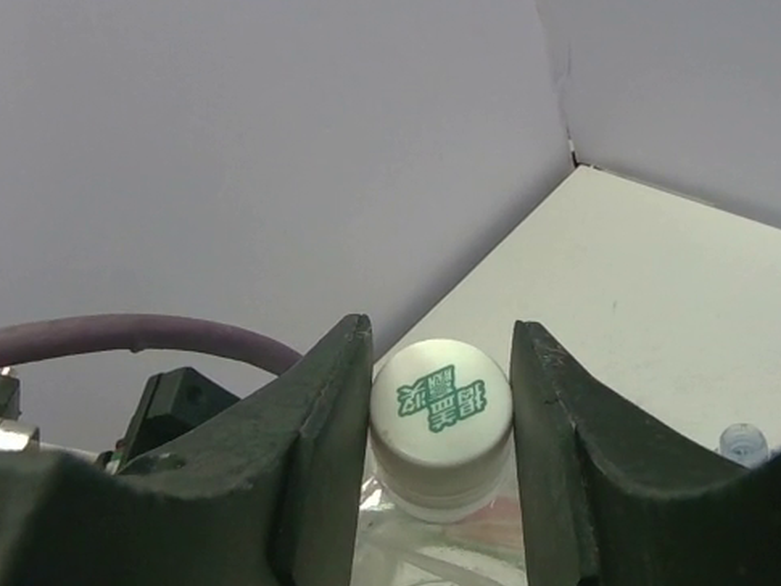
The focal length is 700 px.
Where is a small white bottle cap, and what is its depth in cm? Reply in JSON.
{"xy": [442, 387], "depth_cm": 13.4}
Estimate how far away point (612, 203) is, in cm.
91.3
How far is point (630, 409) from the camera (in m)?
0.094
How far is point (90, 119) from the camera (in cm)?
53.9
